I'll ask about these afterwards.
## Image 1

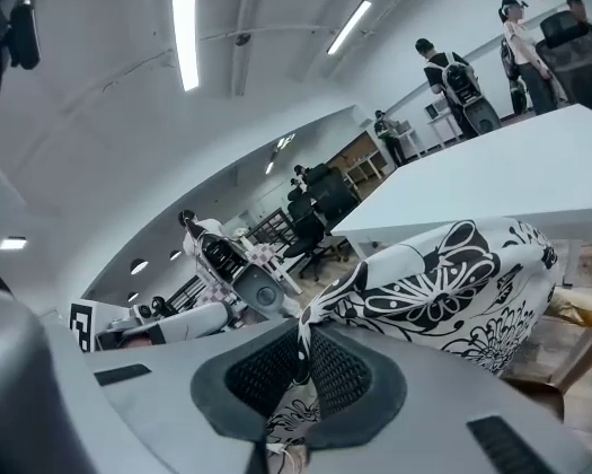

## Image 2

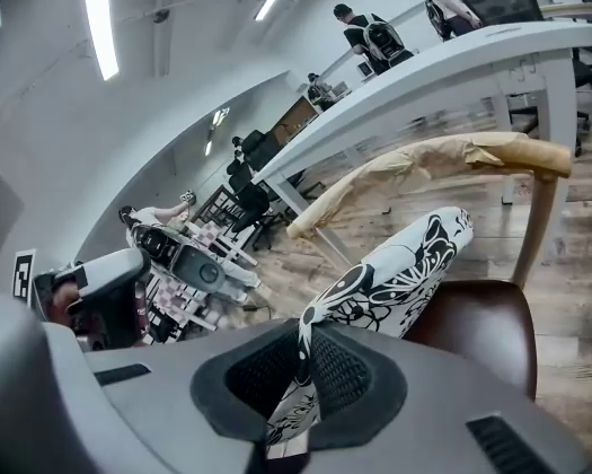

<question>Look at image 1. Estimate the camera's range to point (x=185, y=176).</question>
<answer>2.62 m</answer>
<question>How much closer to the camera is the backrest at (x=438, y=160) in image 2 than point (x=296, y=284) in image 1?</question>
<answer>2.06 m</answer>
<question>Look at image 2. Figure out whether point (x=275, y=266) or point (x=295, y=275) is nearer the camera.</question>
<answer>point (x=295, y=275)</answer>
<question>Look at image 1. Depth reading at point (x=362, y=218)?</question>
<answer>0.59 m</answer>
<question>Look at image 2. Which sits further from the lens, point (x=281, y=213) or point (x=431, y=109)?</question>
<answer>point (x=281, y=213)</answer>
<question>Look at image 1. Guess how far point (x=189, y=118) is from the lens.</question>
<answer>2.55 m</answer>
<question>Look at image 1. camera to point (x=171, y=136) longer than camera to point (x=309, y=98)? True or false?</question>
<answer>false</answer>
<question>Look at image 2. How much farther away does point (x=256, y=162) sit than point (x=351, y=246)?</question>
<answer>0.92 m</answer>
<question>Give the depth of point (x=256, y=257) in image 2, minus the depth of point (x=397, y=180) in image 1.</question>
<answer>1.59 m</answer>
